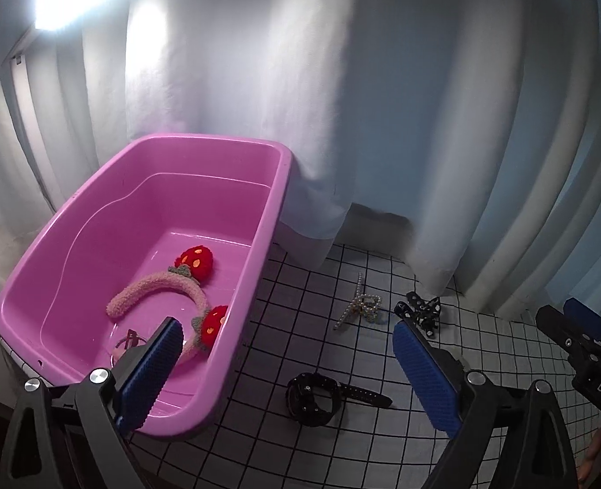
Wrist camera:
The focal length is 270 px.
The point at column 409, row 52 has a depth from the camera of 10.7 in.
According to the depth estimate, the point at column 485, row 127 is 9.2 in from the camera.
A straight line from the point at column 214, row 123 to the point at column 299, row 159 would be 7.1 in long.
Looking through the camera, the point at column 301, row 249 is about 17.1 in away.
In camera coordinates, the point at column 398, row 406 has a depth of 11.9 in.
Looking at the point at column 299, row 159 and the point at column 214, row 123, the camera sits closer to the point at column 299, row 159.
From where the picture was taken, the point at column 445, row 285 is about 16.6 in away.
